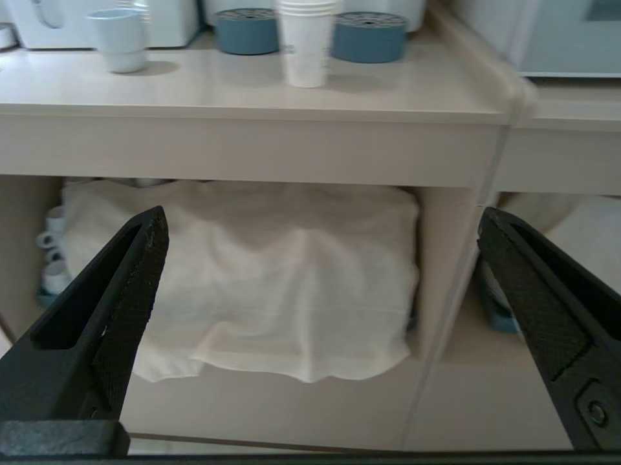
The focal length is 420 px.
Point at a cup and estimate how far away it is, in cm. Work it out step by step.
Location: (118, 30)
Opposite edges: (93, 44), (144, 37)
Span in pixels = sqrt((144 - 93)**2 + (44 - 37)**2) = 51 px
True span ~ 6.9 cm
Distance = focal length * true span / span in pixels = 420 * 6.9 / 51 = 56.8 cm
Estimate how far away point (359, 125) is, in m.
0.503
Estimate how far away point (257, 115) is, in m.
0.505
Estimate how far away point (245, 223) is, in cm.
79.2
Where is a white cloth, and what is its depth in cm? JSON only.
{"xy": [287, 283], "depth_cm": 77.8}
